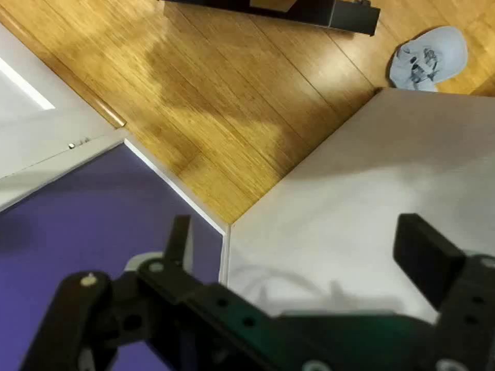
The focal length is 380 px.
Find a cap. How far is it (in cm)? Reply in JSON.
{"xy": [431, 59], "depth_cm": 86.8}
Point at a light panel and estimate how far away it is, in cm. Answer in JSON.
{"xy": [354, 217], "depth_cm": 64.5}
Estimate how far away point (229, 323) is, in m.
0.08
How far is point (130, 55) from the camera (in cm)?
95.7
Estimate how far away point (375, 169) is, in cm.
70.7
